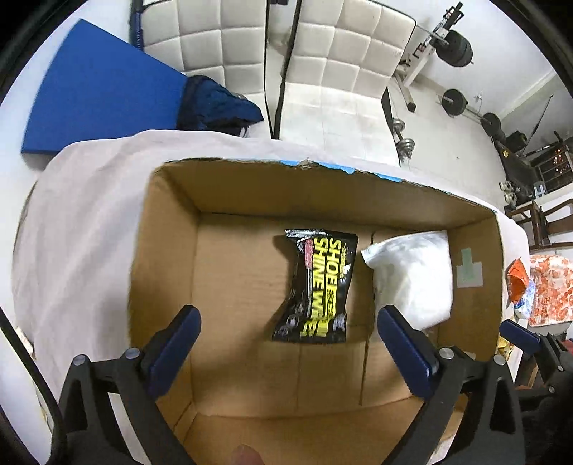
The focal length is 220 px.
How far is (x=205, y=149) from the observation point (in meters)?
0.24

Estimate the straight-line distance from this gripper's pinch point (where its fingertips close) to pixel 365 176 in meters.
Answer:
0.10

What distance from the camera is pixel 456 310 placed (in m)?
0.21

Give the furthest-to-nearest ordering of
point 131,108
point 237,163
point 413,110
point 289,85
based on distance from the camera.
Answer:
1. point 413,110
2. point 289,85
3. point 131,108
4. point 237,163

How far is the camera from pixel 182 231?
0.18 metres

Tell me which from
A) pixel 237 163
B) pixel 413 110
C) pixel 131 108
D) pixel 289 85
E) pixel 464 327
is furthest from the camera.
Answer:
pixel 413 110

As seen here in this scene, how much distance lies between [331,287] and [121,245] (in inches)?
9.40

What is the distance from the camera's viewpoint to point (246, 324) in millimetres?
210

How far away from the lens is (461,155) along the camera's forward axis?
1307 mm

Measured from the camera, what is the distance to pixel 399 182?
0.14 meters

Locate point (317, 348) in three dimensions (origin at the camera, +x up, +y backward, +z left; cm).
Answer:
(-11.6, -21.5, -3.1)

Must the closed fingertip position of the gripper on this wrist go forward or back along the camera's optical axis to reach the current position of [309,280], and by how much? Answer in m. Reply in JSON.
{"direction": "forward", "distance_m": 0.069}

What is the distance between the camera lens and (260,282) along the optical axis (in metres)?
0.22

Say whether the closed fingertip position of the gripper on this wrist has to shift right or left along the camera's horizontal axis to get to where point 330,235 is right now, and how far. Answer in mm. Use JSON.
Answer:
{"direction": "right", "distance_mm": 43}

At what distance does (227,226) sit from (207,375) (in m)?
0.17

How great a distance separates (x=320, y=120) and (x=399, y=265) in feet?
2.01

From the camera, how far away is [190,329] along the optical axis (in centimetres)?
9.2

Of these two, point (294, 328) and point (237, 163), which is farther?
point (294, 328)

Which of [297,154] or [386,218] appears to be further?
[297,154]

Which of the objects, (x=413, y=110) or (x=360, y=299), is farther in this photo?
(x=413, y=110)

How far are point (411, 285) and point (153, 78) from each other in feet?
2.19

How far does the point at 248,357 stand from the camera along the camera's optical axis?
0.20 meters

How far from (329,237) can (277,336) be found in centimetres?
11.1

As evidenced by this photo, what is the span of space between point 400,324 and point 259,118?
674mm

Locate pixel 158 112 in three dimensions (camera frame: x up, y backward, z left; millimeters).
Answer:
(330, -415, 332)

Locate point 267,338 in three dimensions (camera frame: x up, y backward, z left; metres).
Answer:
(-0.100, -0.211, 0.022)

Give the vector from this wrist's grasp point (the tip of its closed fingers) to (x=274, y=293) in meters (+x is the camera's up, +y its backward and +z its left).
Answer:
(-0.018, -0.089, 0.014)
